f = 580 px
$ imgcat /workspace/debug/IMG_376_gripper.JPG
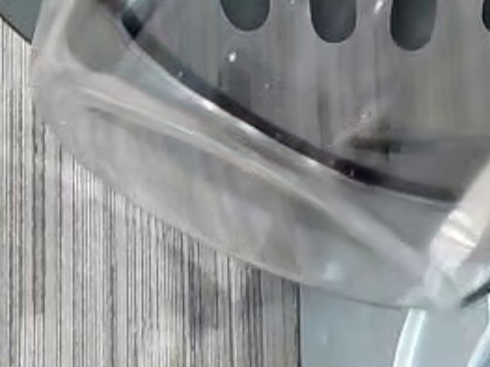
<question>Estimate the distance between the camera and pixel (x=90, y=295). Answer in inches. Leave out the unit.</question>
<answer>23.5</answer>
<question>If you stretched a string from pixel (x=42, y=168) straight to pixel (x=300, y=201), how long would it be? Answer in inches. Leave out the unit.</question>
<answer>17.1</answer>
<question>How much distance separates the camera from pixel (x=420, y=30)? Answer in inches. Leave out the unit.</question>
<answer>6.0</answer>
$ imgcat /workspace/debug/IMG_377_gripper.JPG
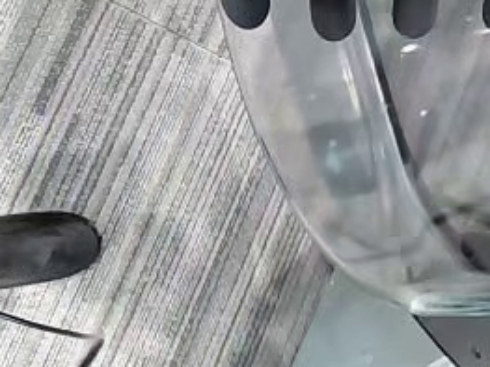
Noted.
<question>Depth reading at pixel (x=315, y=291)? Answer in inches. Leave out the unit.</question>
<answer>25.4</answer>
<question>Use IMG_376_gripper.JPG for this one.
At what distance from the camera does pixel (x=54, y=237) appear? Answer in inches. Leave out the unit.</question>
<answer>23.3</answer>
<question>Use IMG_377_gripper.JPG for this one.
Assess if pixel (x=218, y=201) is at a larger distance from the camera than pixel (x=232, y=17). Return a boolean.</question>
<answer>True</answer>
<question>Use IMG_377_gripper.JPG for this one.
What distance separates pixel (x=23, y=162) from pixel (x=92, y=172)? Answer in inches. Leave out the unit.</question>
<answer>2.2</answer>
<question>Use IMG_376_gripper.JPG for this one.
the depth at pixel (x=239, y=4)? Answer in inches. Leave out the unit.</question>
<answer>6.3</answer>
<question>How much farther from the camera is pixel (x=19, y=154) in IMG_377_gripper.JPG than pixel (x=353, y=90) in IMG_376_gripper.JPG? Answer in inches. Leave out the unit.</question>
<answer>15.7</answer>
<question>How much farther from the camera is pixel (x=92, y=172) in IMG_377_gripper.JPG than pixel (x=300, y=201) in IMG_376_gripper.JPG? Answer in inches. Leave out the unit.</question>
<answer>15.3</answer>
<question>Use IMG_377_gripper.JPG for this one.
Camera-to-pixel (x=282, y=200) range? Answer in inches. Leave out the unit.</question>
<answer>24.9</answer>
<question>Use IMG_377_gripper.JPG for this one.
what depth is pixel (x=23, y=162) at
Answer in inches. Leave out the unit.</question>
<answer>23.3</answer>
